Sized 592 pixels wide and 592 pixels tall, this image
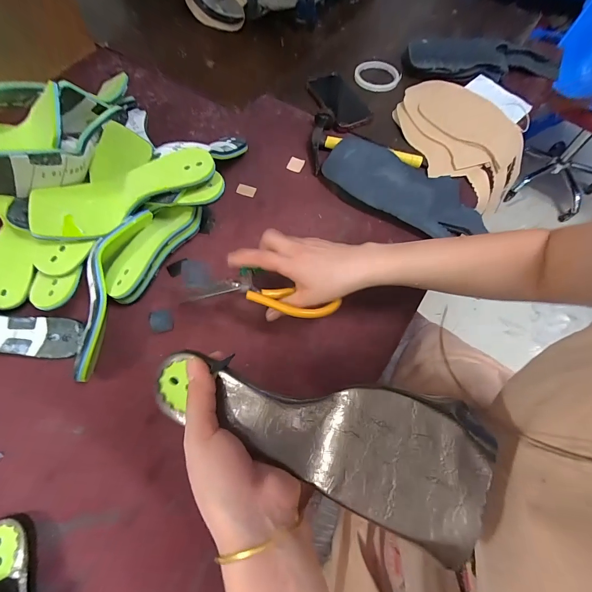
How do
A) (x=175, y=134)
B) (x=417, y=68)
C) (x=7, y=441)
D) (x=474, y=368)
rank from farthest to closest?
(x=417, y=68)
(x=175, y=134)
(x=474, y=368)
(x=7, y=441)

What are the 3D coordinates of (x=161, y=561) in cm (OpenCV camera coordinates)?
(-13.0, 25.6, 31.4)

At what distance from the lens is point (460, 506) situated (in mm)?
168

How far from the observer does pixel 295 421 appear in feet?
0.79

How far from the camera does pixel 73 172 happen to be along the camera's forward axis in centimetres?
39.9

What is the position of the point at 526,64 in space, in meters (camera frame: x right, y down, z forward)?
(0.499, -0.502, 0.705)

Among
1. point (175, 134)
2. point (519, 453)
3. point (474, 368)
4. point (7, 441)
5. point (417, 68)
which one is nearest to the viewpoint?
point (519, 453)

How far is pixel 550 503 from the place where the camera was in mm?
157

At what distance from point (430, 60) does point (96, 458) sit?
883 millimetres

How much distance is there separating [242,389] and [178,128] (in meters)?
0.56

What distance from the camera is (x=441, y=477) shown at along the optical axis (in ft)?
0.58

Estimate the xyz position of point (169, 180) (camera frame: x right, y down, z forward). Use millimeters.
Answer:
(-160, -146, 412)

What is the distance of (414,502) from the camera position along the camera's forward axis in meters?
0.18

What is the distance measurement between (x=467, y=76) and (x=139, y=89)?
2.170 feet

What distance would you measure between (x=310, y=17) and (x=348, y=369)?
798 mm

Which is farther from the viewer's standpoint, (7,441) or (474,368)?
(474,368)

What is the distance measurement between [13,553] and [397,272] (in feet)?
1.51

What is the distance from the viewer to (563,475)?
16.4cm

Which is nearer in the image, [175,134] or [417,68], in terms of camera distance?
[175,134]

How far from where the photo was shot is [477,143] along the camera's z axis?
58.2 cm

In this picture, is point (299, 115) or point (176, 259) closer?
point (176, 259)

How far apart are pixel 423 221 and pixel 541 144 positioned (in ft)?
5.00

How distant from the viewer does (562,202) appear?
4.735 feet
